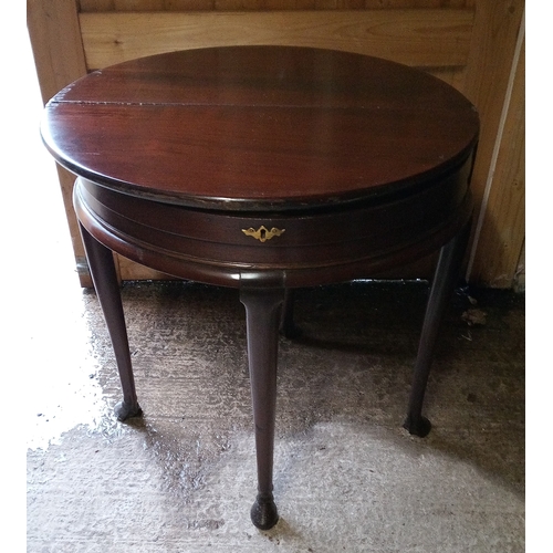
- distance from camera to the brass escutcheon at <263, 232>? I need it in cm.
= 146
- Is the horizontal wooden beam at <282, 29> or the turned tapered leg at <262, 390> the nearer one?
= turned tapered leg
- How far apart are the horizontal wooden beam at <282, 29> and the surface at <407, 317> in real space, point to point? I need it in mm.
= 846
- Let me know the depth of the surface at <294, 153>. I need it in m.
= 1.53
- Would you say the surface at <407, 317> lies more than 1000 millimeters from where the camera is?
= Yes
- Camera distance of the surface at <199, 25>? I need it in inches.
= 83
